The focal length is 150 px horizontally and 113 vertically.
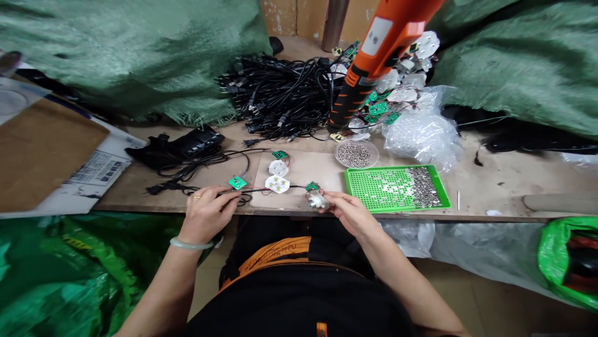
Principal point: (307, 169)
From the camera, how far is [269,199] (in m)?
0.37

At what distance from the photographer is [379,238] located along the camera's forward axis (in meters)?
0.26

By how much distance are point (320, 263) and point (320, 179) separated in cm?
23.4

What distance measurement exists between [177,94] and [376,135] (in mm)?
531

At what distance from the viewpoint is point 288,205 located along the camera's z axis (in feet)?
1.22

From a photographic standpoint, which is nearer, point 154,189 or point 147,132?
point 154,189

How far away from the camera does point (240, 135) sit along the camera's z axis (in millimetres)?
431

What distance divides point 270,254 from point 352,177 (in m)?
0.32

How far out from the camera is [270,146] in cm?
42.6

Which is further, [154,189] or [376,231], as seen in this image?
[154,189]

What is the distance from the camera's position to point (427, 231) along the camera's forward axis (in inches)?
26.28

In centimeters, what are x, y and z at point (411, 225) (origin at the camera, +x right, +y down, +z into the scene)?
(49.4, 35.4, 70.5)

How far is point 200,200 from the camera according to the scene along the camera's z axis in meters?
0.31

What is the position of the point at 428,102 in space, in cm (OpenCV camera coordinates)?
(29.9, -21.9, 36.7)

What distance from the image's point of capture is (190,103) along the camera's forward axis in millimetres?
359

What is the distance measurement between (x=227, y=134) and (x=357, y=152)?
1.237ft

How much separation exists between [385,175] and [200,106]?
534mm

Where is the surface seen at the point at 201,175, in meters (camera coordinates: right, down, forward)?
(-0.282, 0.023, 0.392)

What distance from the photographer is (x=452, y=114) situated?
1.393 ft

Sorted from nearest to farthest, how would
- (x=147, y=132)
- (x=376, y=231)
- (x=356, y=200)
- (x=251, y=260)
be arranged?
(x=376, y=231), (x=356, y=200), (x=251, y=260), (x=147, y=132)

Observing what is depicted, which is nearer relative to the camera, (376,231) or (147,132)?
(376,231)

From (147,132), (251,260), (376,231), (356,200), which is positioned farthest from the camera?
(147,132)

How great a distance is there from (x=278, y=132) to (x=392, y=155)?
33.4 centimetres
